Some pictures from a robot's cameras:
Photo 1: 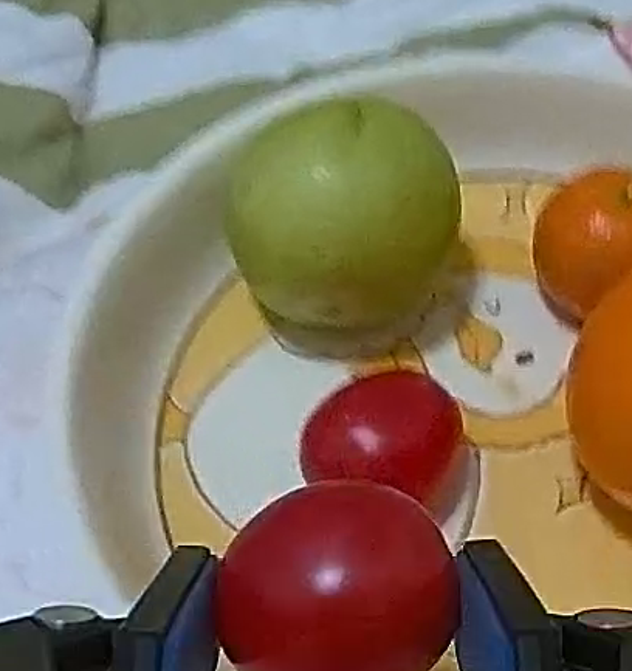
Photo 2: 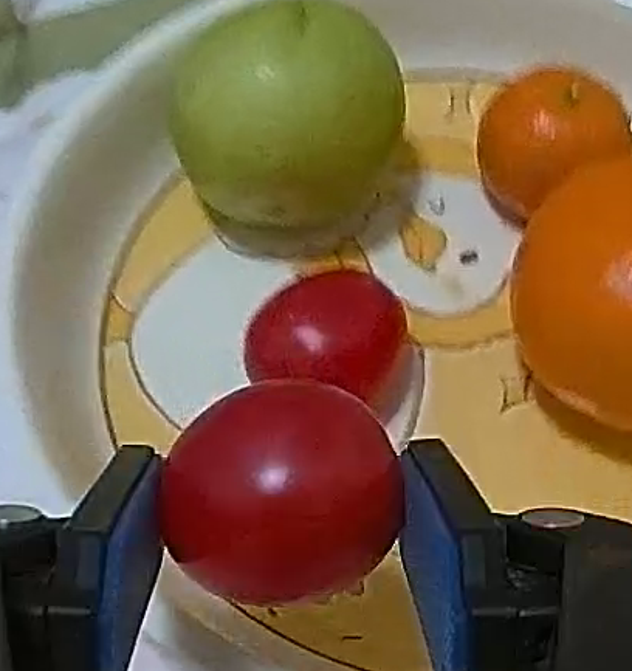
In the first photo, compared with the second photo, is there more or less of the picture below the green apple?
Less

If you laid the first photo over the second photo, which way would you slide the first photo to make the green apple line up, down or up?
Up

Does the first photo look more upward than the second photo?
Yes

